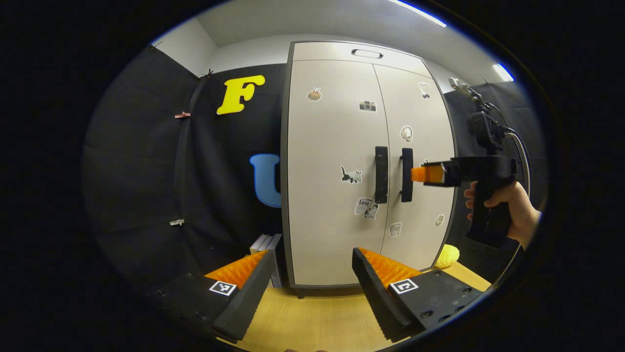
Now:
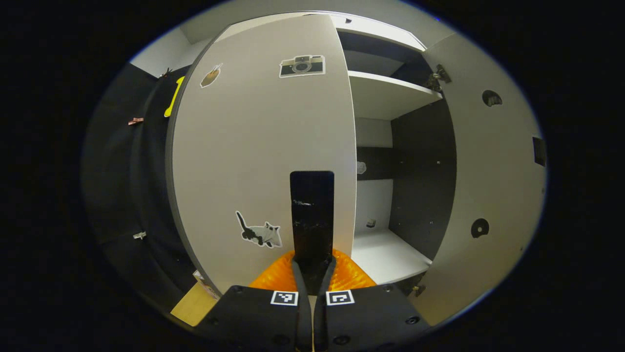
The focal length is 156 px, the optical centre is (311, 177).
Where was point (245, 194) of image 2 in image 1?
[342, 157]
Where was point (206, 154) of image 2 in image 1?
[317, 137]
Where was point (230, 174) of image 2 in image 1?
[334, 147]
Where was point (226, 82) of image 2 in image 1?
[325, 100]
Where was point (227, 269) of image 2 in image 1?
[316, 211]
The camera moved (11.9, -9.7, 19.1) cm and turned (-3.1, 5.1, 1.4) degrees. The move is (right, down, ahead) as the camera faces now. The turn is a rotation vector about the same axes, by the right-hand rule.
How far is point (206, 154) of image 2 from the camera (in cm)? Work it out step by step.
In image 1: (317, 137)
Lens distortion: too large to triangulate
Depth ≈ 17.4 cm
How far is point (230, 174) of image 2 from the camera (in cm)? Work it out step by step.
In image 1: (334, 147)
Lens distortion: too large to triangulate
Depth ≈ 17.2 cm
